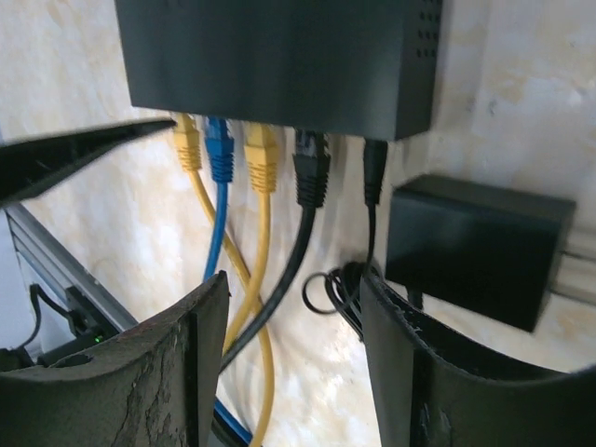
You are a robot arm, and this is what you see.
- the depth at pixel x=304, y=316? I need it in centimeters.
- About 21.4 centimeters.
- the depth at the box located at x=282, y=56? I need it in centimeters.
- About 14.0 centimeters.
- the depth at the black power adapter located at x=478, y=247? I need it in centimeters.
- About 11.4 centimeters.
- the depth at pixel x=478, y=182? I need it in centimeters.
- About 13.2 centimeters.
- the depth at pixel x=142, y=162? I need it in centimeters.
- About 28.0 centimeters.
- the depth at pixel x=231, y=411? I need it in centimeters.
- About 30.6 centimeters.
